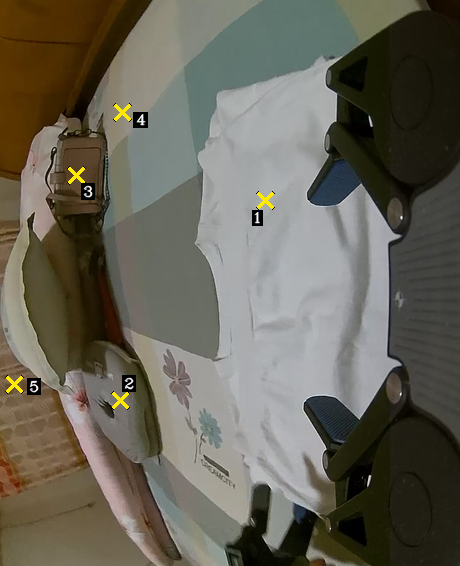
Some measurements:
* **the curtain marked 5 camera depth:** 1842 millimeters
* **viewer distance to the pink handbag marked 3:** 641 millimeters
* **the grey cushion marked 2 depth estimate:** 632 millimeters
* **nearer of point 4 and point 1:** point 1
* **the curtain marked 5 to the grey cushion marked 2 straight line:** 1994 millimeters
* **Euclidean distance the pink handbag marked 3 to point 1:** 600 millimeters
